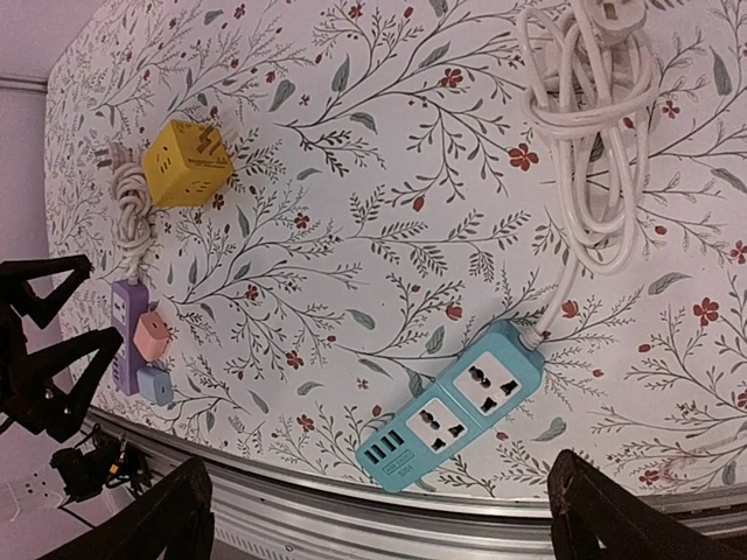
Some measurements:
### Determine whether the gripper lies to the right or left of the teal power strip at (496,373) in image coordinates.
left

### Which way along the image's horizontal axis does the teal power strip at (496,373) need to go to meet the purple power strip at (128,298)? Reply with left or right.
left

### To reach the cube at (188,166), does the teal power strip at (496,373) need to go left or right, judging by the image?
left

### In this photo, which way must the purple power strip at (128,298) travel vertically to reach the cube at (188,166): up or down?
up

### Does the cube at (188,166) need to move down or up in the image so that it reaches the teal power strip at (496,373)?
down

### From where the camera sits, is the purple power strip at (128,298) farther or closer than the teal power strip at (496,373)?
farther

